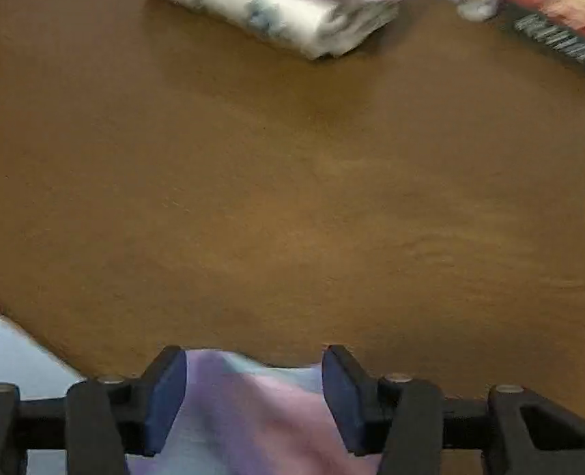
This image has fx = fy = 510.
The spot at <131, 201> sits 25.5 centimeters from the camera.
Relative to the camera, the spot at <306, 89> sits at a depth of 32.1 centimeters.
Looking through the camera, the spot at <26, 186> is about 25.4 centimeters away.
